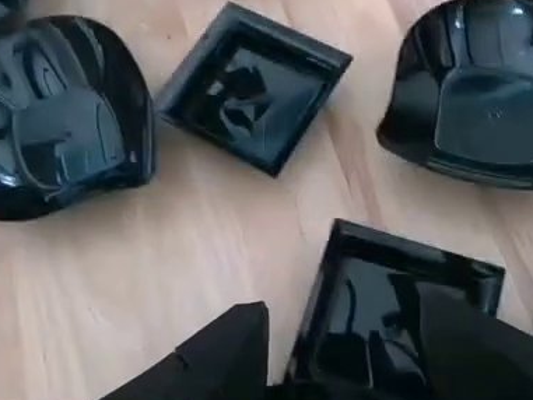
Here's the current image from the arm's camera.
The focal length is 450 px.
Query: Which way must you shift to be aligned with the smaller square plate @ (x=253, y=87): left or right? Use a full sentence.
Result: From the hand's current position, the smaller square plate @ (x=253, y=87) is to the left.
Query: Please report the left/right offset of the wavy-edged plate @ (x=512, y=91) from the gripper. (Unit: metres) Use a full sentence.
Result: The left/right displacement of the wavy-edged plate @ (x=512, y=91) relative to the tool tip is 0.066 metres to the right.
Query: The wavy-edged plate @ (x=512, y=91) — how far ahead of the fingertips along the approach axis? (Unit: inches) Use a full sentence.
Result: Looking down the gripper's axis, the fingertips are behind the wavy-edged plate @ (x=512, y=91) by 2.8 inches.
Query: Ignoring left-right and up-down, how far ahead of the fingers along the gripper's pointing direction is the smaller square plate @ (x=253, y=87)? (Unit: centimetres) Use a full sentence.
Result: In the pointing direction, the distance still to close between the jaws and the smaller square plate @ (x=253, y=87) is 10.0 centimetres.
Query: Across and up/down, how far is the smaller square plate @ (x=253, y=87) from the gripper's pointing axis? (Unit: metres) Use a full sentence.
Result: In the tool frame, pointing the fingers straight at the smaller square plate @ (x=253, y=87) calls for a shift of 0.029 metres to the left and 0.046 metres up.
